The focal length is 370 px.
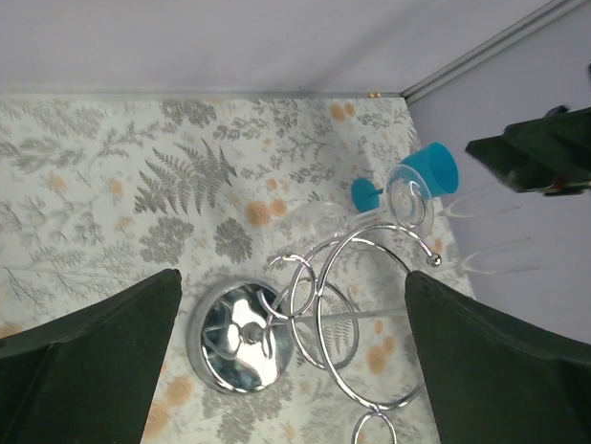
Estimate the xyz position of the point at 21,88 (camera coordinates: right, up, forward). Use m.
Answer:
(-0.293, 0.143, 0.399)

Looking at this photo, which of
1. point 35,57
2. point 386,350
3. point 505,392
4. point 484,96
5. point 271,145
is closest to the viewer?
point 505,392

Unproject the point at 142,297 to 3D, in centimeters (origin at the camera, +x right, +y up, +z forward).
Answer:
(-4.7, -2.3, 11.4)

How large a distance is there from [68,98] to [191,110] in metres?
0.150

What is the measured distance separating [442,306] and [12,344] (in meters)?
0.108

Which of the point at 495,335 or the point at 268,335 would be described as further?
the point at 268,335

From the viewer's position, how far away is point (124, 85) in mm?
465

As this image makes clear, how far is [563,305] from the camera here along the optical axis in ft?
2.521

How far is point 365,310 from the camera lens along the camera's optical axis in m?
0.629

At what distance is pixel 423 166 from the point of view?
0.558m

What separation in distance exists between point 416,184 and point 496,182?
0.581 m

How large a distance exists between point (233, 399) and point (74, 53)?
0.423 meters

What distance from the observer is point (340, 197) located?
0.661 metres

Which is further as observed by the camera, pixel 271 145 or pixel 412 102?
pixel 412 102

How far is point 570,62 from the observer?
678 millimetres

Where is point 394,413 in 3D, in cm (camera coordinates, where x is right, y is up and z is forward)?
(16.6, -32.1, 61.1)

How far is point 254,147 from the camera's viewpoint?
0.573 metres

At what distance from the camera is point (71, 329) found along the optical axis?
3.36 inches

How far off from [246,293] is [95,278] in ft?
0.575

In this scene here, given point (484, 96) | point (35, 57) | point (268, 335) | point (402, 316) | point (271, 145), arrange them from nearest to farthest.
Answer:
point (35, 57), point (268, 335), point (271, 145), point (402, 316), point (484, 96)

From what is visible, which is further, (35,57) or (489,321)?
(35,57)

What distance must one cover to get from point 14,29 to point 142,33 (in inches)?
4.19

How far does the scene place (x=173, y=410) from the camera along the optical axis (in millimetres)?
410
